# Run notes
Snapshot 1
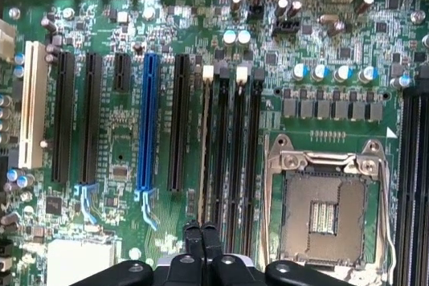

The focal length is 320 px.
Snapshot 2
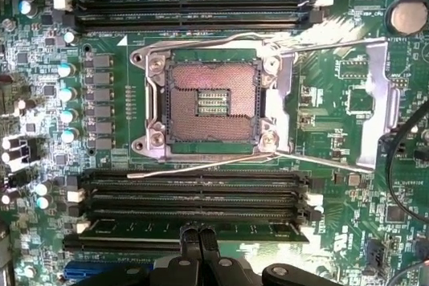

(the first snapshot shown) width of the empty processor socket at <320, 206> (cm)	4.9
